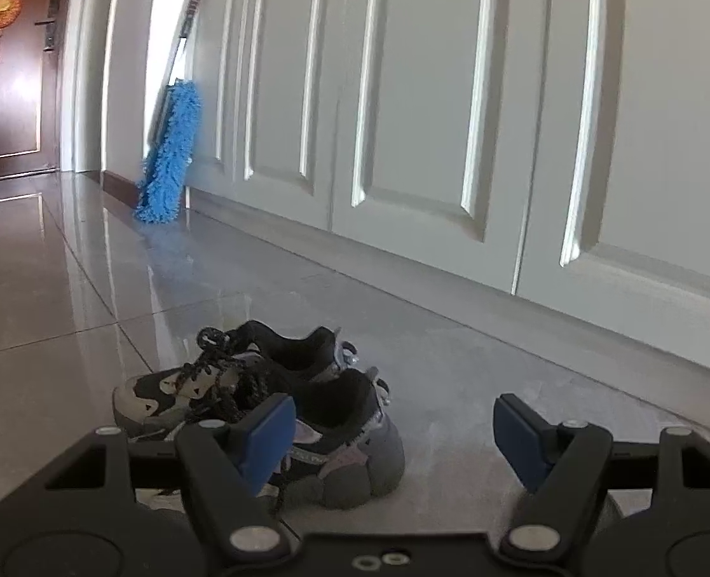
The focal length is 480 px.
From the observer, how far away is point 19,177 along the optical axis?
105.93 inches

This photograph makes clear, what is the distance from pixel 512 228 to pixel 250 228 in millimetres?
826

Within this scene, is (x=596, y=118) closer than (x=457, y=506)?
No

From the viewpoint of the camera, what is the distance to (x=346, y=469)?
0.403 m

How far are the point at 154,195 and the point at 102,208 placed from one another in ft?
1.467

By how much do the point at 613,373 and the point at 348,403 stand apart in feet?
1.431

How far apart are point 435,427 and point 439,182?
419 millimetres

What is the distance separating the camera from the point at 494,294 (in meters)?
0.771

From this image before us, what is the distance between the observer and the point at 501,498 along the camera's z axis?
1.398 ft

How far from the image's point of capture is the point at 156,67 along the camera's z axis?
1426 mm

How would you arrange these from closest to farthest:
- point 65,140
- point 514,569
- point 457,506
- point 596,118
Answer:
point 514,569 → point 457,506 → point 596,118 → point 65,140

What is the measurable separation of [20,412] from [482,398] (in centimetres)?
61.5

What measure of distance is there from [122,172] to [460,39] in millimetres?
1548

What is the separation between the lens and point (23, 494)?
6.8 centimetres

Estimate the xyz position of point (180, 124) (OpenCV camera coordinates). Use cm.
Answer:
(-56.7, -51.8, 140.4)

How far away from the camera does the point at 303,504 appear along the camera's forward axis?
413 mm

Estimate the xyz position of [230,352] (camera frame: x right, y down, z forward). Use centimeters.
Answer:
(-13.5, 6.8, 50.3)

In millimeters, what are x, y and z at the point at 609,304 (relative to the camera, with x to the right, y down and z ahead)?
(349, 22, 596)

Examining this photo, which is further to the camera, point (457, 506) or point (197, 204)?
point (197, 204)

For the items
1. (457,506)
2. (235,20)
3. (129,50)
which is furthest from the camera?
(129,50)

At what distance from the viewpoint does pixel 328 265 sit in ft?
3.572

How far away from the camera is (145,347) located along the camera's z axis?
69.3 centimetres
